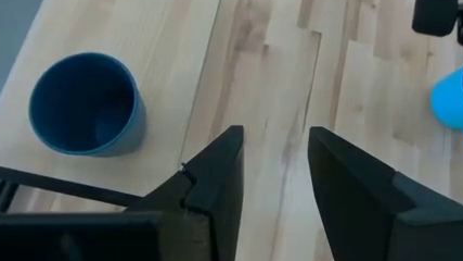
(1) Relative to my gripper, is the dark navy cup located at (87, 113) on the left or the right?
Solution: Left
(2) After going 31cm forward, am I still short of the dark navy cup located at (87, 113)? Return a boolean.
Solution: False
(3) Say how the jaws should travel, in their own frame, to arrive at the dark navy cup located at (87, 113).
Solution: Left: 16.1cm, down: 8.8cm, forward: 20.4cm
